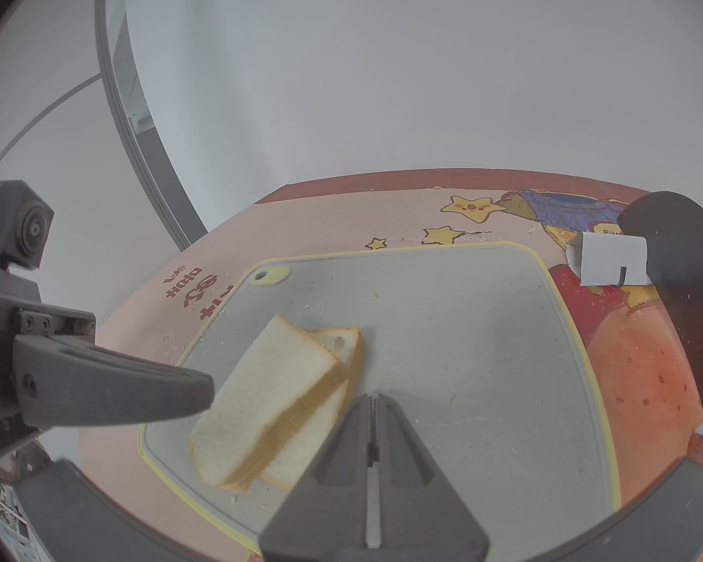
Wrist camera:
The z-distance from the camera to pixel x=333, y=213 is 30 cm.
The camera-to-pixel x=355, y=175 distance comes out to 45 cm.
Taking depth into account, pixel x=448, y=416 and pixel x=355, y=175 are 47 cm apart.
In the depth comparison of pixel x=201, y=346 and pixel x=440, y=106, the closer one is pixel x=201, y=346.
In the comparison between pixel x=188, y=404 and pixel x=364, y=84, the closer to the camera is pixel x=188, y=404.
